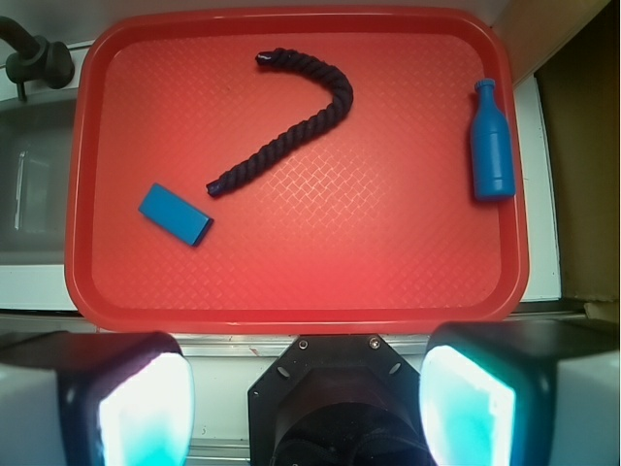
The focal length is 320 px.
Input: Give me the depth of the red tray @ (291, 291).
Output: 0.298 m
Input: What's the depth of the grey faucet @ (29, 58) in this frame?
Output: 0.290 m
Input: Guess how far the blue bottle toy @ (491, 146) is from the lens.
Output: 0.282 m
